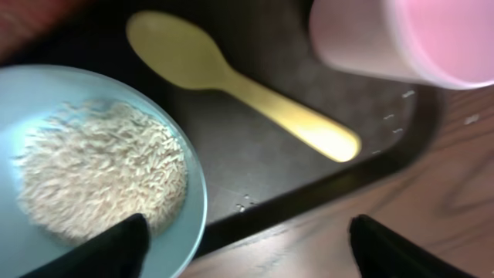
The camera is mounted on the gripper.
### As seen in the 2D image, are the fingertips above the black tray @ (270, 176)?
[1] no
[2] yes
1

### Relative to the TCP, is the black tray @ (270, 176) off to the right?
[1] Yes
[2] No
1

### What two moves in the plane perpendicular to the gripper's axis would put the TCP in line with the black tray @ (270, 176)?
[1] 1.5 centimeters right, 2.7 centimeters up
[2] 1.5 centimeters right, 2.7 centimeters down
2

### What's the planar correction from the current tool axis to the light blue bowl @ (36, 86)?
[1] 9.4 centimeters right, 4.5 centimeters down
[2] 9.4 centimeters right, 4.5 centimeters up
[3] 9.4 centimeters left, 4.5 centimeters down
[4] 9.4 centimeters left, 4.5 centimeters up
4

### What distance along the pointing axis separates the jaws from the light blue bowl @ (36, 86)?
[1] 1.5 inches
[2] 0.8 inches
1

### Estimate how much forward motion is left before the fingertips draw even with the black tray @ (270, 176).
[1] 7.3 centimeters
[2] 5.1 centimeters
1

